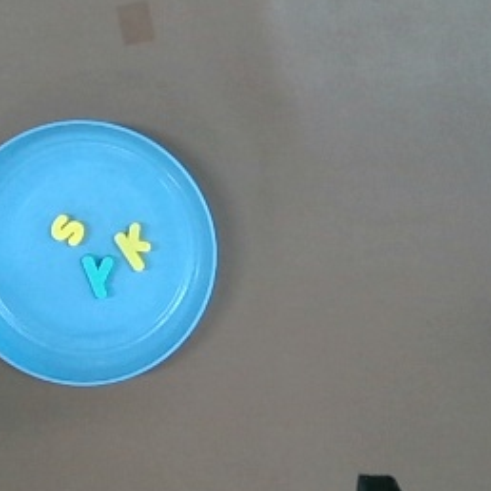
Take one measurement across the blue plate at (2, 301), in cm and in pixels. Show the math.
Physical span ≈ 19.8 cm
Edge pixels: (81, 120), (81, 385)
Span in the image = 385 - 120 = 265 px
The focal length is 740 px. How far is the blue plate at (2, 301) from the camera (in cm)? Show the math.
Depth = focal length × physical span / span in the image = 740 × 19.8 / 265 = 55.3 cm
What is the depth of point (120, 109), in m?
0.554
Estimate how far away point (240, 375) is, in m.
0.578
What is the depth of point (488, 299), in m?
0.574
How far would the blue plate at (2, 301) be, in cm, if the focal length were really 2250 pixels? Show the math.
Depth = focal length × physical span / span in the image = 2250 × 19.8 / 265 = 168.1 cm
